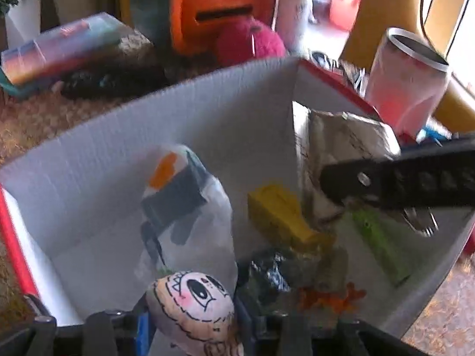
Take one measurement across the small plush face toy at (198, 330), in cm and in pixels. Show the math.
True span: about 2.8 cm
Opposite edges: (179, 348), (232, 300)
Span in pixels = sqrt((232 - 179)^2 + (348 - 300)^2) = 72 px
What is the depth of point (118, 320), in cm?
10.1
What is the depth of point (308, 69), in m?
0.262
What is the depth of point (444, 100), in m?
0.567
